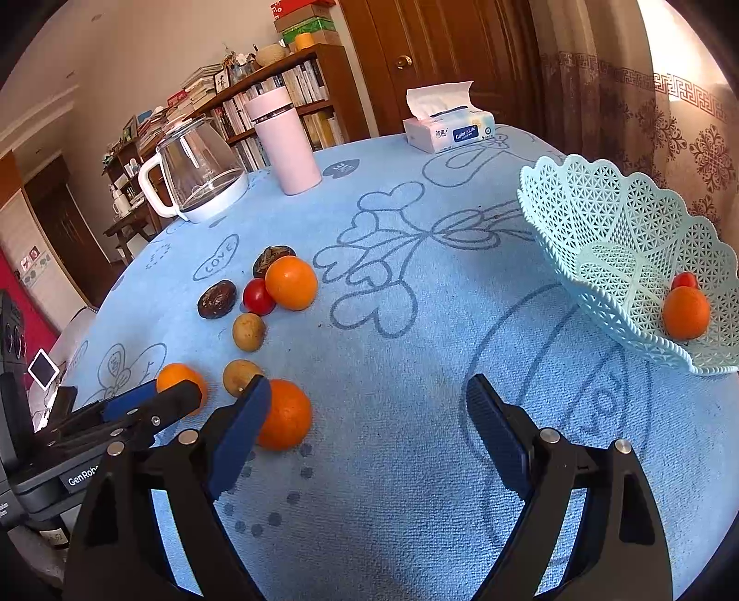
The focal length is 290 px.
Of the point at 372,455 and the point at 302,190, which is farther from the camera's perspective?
the point at 302,190

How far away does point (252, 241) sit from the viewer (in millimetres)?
312

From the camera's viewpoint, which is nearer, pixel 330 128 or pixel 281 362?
pixel 281 362

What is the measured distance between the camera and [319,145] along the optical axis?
3.757ft

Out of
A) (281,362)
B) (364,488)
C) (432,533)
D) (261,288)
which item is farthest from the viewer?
(261,288)

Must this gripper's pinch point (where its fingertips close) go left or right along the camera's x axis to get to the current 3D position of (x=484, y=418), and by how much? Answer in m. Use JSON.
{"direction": "right", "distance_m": 0.042}

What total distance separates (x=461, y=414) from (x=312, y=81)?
4.284ft

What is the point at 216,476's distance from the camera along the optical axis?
6.1 cm

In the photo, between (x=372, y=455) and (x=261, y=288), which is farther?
(x=261, y=288)

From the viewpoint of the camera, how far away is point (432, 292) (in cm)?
18.8

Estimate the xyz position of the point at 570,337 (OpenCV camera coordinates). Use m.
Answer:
(0.120, 0.020, 0.134)

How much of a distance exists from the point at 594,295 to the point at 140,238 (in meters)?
3.46

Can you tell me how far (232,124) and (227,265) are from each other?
1.36m

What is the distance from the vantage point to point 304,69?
0.88 m

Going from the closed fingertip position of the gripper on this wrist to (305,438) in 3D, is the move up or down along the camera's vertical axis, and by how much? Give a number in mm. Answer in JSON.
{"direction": "down", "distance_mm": 36}

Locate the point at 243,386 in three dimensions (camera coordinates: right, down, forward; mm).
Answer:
(-73, 49, 153)

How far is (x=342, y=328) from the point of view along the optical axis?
0.19m

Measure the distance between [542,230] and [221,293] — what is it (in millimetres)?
235

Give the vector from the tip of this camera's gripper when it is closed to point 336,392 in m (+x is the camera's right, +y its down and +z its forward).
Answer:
(-0.018, 0.014, 0.026)

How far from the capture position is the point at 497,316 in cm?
16.0

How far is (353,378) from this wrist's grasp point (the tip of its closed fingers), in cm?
3.1

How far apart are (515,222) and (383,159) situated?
0.821ft

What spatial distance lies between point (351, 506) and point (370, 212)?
257mm

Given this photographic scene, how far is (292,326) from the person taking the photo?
20.1 centimetres

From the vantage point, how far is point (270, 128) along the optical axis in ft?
1.03

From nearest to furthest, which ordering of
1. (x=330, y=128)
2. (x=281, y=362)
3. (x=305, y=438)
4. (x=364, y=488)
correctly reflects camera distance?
1. (x=364, y=488)
2. (x=305, y=438)
3. (x=281, y=362)
4. (x=330, y=128)

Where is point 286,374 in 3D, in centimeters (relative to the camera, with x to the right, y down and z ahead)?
(-5.1, 4.5, 17.2)
